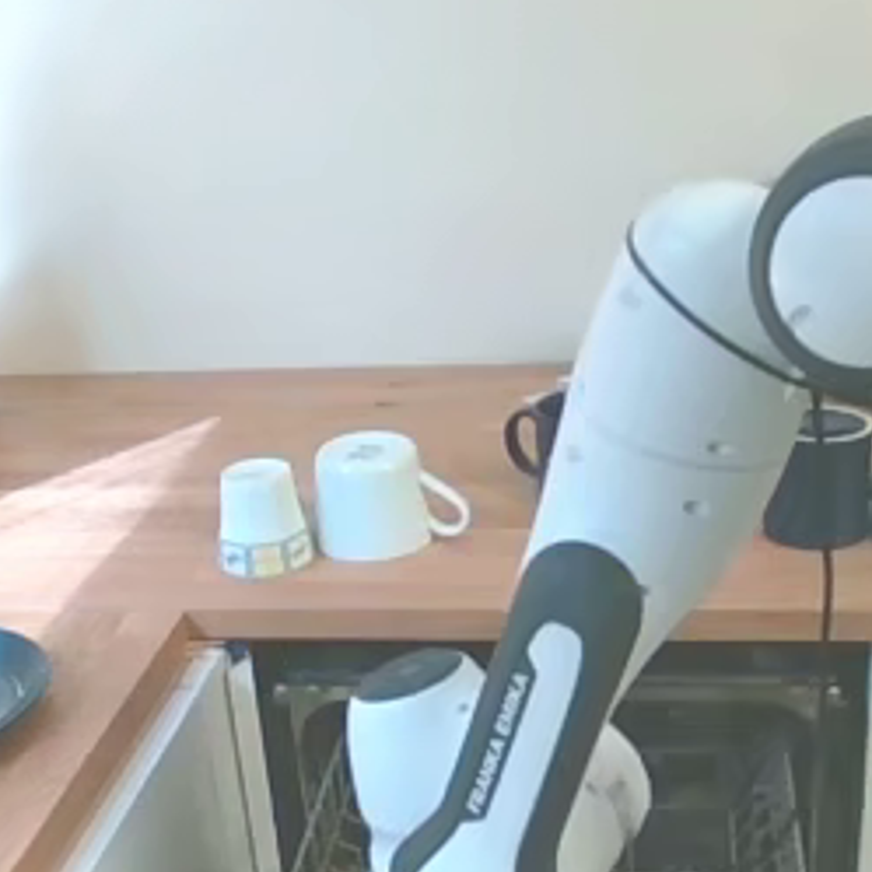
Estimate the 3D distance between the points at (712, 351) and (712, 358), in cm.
0.3
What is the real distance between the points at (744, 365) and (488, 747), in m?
0.22
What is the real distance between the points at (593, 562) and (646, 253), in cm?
14.2
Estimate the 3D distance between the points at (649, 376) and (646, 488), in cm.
5.2
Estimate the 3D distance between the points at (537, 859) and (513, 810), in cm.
2.7
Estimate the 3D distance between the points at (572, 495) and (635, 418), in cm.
4.9
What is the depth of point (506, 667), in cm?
66.8
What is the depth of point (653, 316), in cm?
62.3
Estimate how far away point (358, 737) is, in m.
0.81
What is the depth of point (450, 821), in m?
0.70
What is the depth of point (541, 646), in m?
0.66
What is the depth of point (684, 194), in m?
0.63
